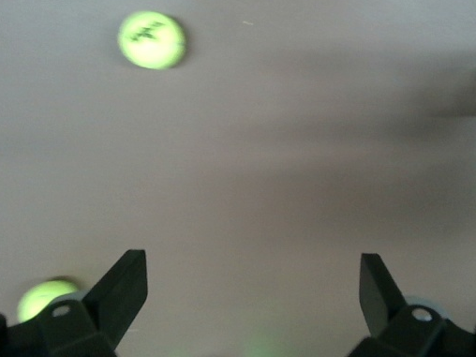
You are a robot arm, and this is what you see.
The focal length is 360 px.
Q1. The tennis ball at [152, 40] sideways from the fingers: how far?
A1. 0.135 meters left

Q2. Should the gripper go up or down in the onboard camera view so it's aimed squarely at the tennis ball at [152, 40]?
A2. up

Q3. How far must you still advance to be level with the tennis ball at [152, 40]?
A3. 0.271 meters

